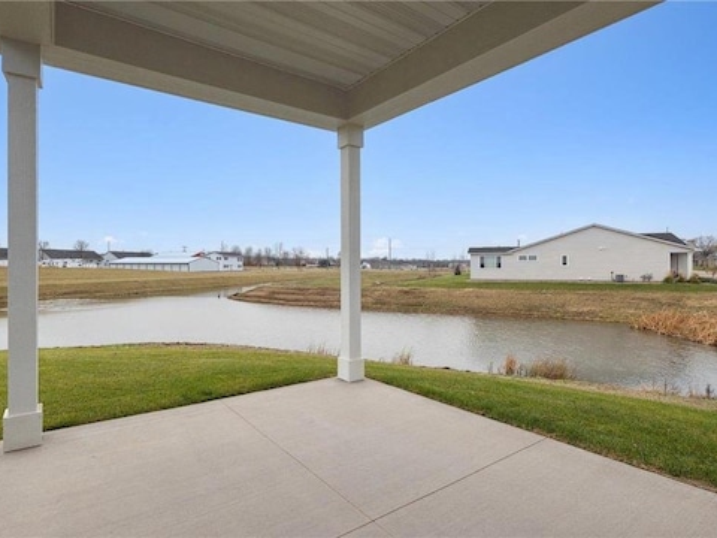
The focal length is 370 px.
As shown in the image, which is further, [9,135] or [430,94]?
[430,94]

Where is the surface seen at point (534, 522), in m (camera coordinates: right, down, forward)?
(0.78, 1.15, 1.77)

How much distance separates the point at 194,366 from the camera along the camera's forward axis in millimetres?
4354

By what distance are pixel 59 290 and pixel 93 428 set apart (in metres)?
23.2

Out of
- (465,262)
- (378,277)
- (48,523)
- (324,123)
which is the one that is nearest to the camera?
(48,523)

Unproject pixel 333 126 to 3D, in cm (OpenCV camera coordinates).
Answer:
(-27, -144, 376)

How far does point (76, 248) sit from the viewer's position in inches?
2359

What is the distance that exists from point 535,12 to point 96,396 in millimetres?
4335

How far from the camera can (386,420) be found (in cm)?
291

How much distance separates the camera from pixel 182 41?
2.64 meters

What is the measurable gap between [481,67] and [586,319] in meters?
13.5

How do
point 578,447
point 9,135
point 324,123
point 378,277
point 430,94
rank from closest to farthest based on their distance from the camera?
1. point 9,135
2. point 578,447
3. point 430,94
4. point 324,123
5. point 378,277

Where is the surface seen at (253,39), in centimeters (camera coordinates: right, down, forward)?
(-78, -167, 266)

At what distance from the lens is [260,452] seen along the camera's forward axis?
232cm

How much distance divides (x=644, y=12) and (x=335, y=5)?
1.70 metres

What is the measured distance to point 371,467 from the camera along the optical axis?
2.21 meters

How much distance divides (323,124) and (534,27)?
203 cm

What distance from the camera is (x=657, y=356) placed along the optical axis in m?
8.54

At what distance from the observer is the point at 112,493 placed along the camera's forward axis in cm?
181

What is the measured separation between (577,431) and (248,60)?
374 centimetres

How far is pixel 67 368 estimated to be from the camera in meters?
4.09

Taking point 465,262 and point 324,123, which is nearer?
point 324,123

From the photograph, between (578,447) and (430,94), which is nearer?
(578,447)
